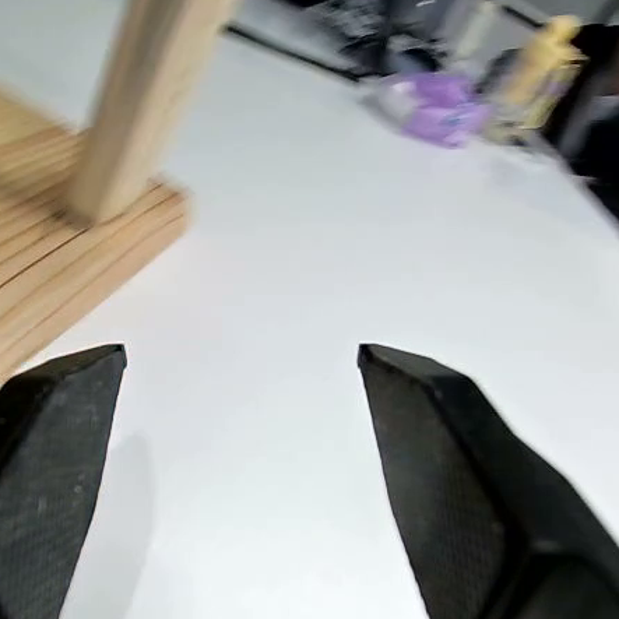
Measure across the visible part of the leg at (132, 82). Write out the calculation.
Actual size ≈ 3.3 cm
Edges: (105, 69), (182, 106)
Size in pixels = √((182 - 105)² + (106 - 69)²) = 85 px
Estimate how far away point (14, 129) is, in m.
0.210
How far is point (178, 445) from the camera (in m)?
0.154
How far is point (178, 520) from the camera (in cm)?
13.6
